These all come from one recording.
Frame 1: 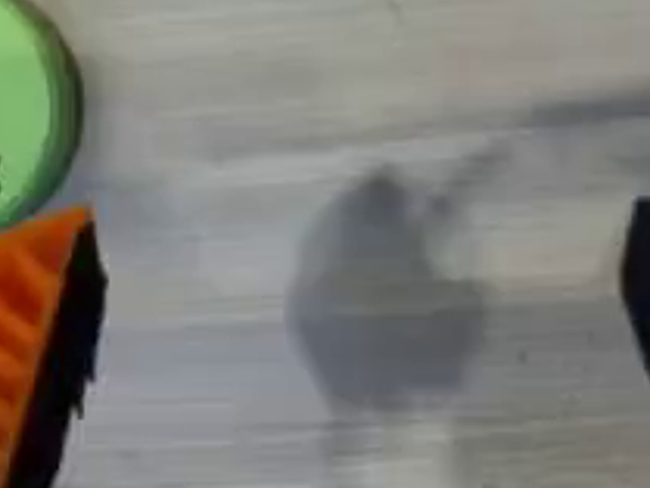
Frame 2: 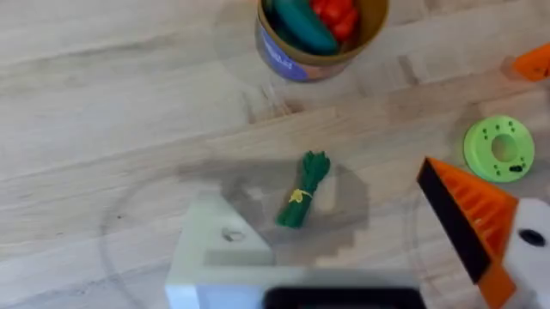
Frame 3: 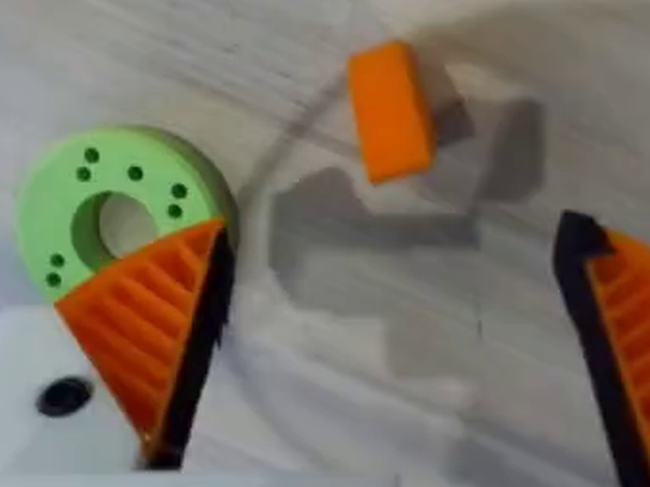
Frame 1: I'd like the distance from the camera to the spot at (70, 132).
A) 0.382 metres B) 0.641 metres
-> A) 0.382 metres
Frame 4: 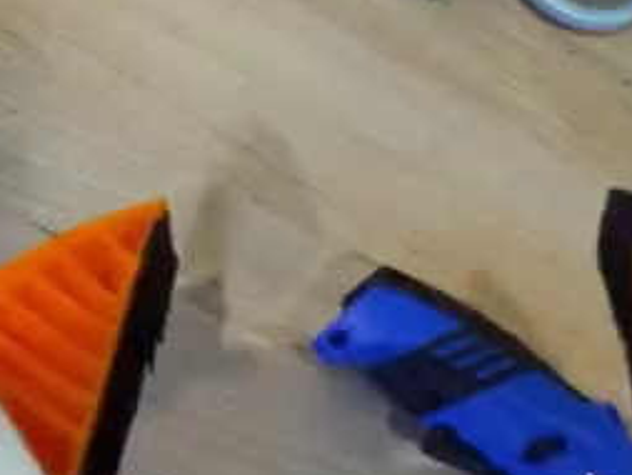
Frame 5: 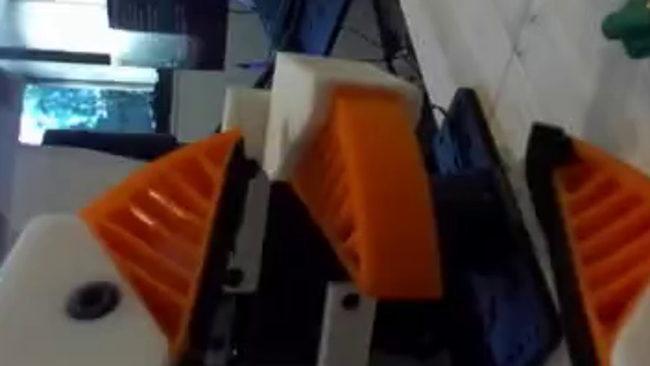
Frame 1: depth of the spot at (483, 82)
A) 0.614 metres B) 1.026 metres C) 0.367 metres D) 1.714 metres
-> C) 0.367 metres
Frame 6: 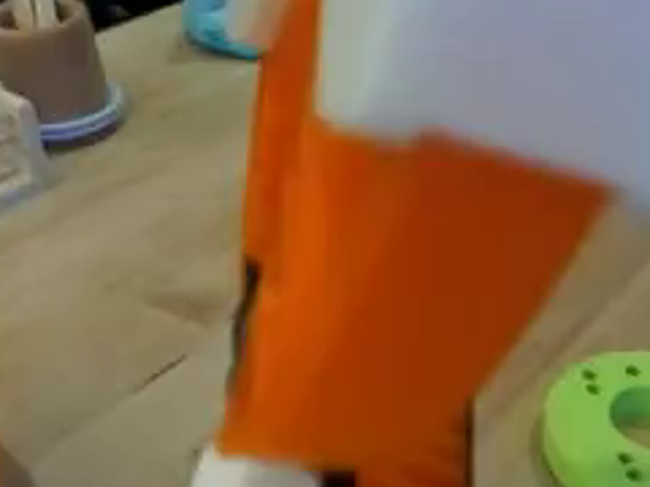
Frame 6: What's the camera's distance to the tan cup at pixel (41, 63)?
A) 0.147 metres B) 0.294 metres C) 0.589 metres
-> C) 0.589 metres
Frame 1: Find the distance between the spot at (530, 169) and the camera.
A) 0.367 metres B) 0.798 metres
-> A) 0.367 metres
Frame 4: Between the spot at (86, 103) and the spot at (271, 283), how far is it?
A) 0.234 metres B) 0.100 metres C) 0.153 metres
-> B) 0.100 metres
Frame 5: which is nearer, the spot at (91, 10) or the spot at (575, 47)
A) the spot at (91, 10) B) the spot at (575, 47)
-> B) the spot at (575, 47)
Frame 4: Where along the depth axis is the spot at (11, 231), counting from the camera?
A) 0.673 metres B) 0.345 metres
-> B) 0.345 metres
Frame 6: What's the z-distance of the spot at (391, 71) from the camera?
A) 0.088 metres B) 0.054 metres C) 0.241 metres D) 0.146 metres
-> A) 0.088 metres
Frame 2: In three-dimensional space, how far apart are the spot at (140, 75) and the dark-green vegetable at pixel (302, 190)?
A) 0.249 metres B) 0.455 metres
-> A) 0.249 metres
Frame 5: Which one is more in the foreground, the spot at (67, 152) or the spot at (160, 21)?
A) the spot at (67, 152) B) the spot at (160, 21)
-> A) the spot at (67, 152)
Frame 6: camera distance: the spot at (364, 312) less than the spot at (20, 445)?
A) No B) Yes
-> B) Yes
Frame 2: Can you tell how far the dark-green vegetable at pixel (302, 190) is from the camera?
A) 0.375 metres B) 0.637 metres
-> A) 0.375 metres
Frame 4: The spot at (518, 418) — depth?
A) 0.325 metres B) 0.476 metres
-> A) 0.325 metres
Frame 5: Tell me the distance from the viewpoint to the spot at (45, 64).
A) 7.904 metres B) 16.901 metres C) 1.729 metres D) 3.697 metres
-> D) 3.697 metres
